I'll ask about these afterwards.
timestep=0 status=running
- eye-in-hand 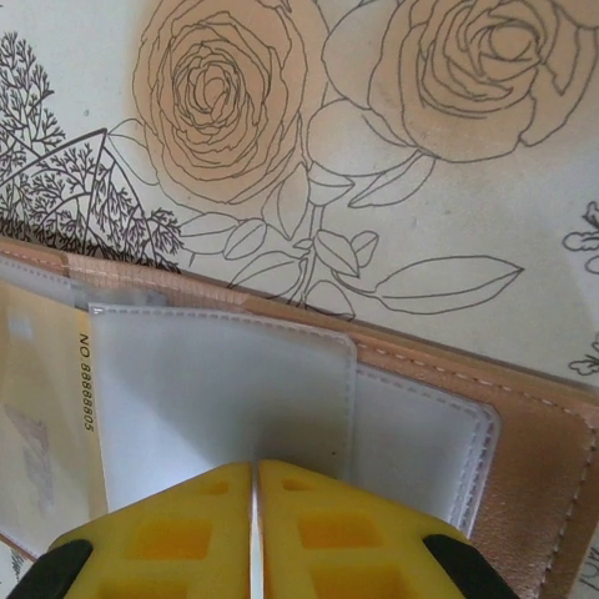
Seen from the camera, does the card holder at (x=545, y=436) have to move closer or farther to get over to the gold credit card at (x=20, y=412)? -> Farther
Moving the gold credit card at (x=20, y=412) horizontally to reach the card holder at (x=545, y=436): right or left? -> Right
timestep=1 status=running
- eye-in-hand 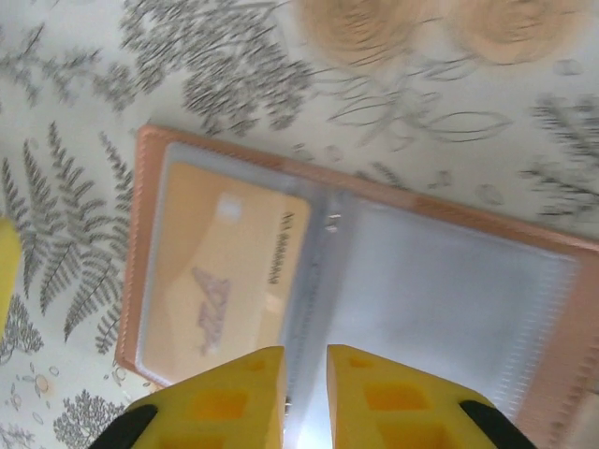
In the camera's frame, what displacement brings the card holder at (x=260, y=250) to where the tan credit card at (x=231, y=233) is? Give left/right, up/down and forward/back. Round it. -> Left: 0.01 meters, then up: 0.01 meters, then forward: 0.00 meters
